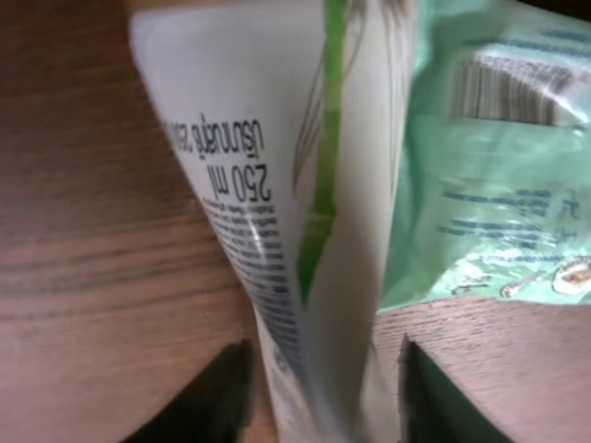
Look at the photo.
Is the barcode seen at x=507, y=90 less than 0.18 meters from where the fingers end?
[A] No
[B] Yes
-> B
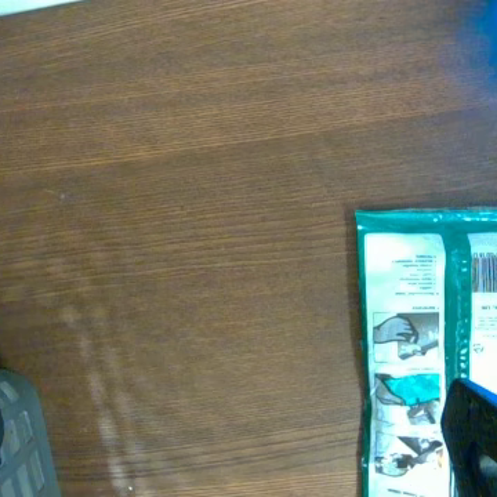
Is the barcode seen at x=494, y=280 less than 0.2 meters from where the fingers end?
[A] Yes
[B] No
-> B
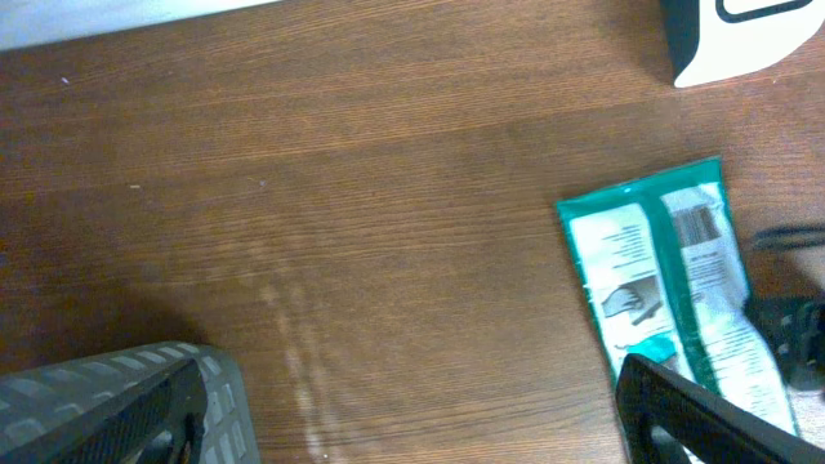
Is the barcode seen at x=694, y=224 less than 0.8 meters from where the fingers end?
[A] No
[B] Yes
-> B
